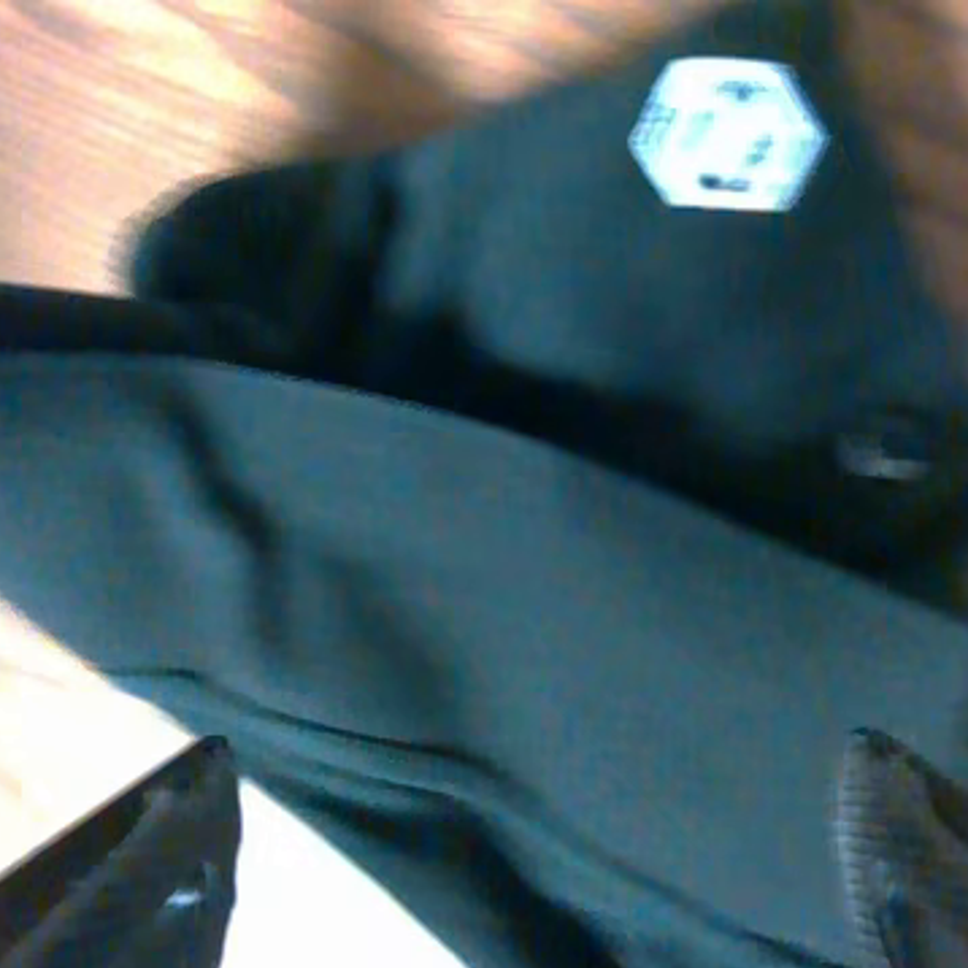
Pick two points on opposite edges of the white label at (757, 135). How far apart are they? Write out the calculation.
Actual size: about 3.5 cm
Edges: (634, 128), (826, 139)
Size in the image = sqrt((826 - 634)^2 + (139 - 128)^2) = 192 px
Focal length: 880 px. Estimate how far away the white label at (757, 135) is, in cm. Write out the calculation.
Depth = focal length * actual size / size in the image = 880 * 3.5 / 192 = 16.0 cm
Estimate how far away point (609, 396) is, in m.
0.172
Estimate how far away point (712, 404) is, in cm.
16.7
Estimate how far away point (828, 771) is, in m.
0.151
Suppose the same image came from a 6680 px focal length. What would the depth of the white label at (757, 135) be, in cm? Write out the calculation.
Depth = focal length * actual size / size in the image = 6680 * 3.5 / 192 = 121.8 cm
